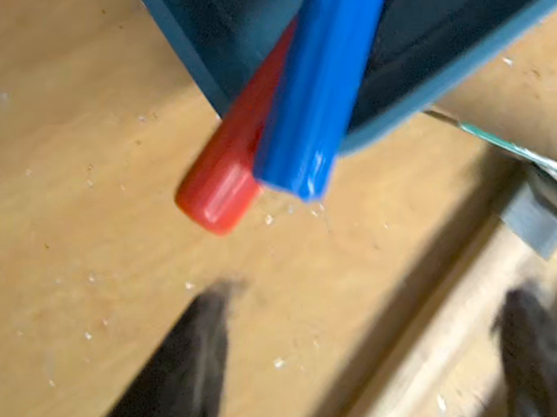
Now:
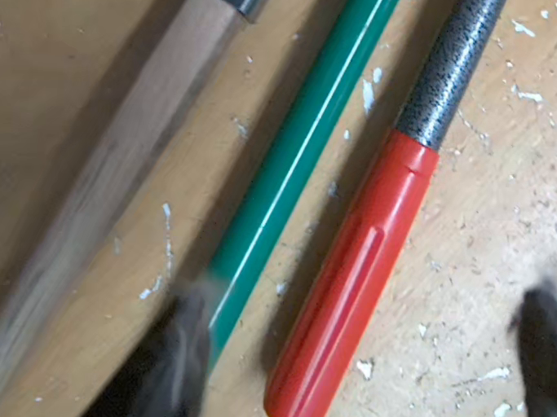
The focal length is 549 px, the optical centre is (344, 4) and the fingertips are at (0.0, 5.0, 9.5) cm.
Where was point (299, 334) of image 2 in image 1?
out of view
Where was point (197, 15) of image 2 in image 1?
[503, 251]
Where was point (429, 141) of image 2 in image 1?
out of view
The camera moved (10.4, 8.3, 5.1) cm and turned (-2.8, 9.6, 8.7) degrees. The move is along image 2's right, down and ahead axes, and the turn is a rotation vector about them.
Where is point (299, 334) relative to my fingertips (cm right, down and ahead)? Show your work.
Same point in image 1: out of view, so can't triangulate
Depth by eye ≈ 21.8 cm
Right of the camera ≈ -1.8 cm
Down from the camera ≈ 12.3 cm
Offset = (right, down, depth) - fingertips = (-1.8, 12.3, 21.8) - (0.0, 5.0, 9.5) = (-1.8, 7.3, 12.3) cm
Between the fingers? no
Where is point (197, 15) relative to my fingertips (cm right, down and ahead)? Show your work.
Same point in image 1: (503, 251)
Lens distortion: small
Without the rotation = (503, 251) rotated by (2.8, -9.6, -8.7) degrees = (436, 192)
Disparity in x = 436 - 197 = 239 px
Pixels from centre = 436 - 344 = 92 px
Depth = (focal length × move right - pixels from centre × move ahead) / disparity = (549 × 10.4 - 92 × 5.1) / 239 = (5709.6 - 469.2) / 239 = 5240.4 / 239 = 21.9 cm
Right of the camera = (x - centre x) × depth / focal length = (197 - 344) × 21.9 / 549 = -5.9 cm
Down from the camera = (y - centre y) × depth / focal length = (15 - 4) × 21.9 / 549 = 0.4 cm
Offset = (right, down, depth) - fingertips = (-5.9, 0.4, 21.9) - (0.0, 5.0, 9.5) = (-5.9, -4.6, 12.4) cm
Between the fingers? no
